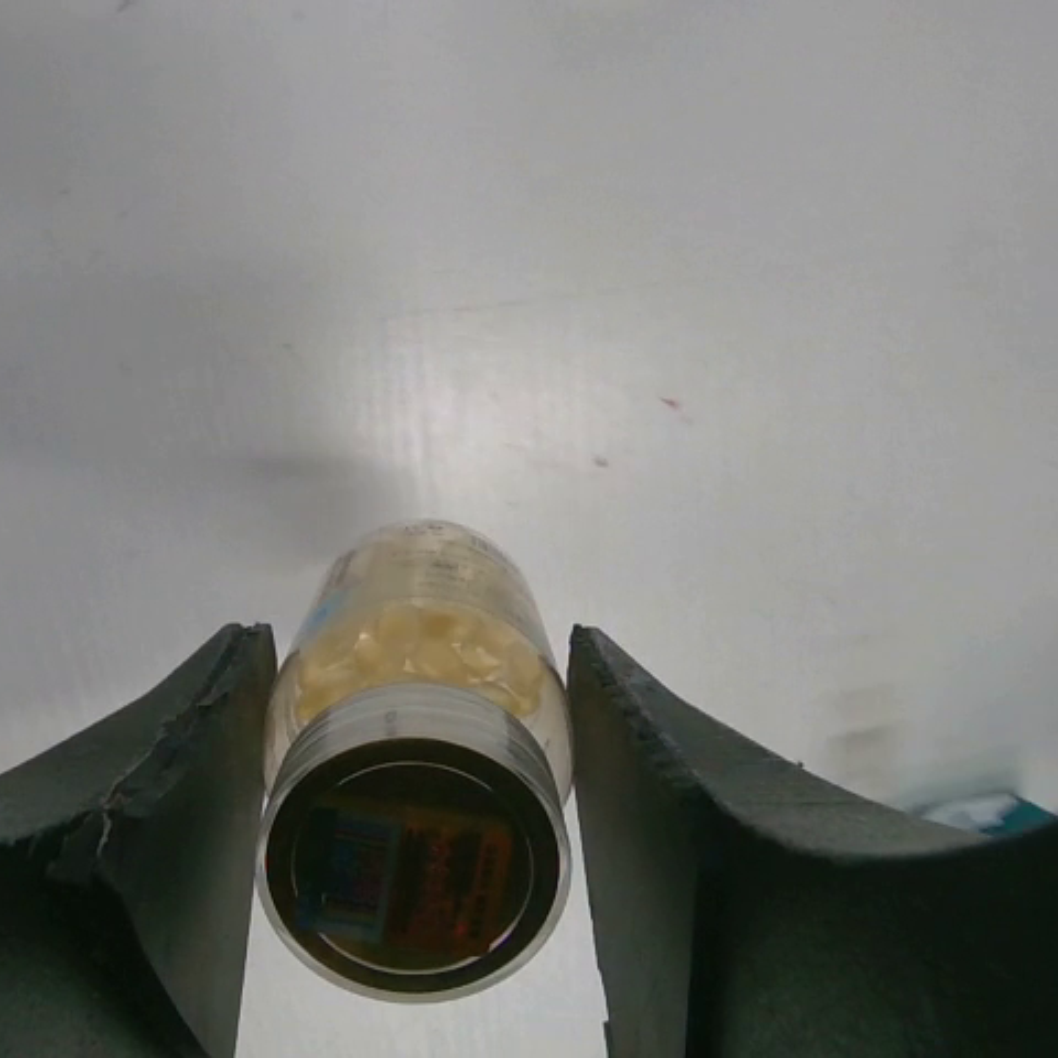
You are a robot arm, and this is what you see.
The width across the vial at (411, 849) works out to 45 mm.
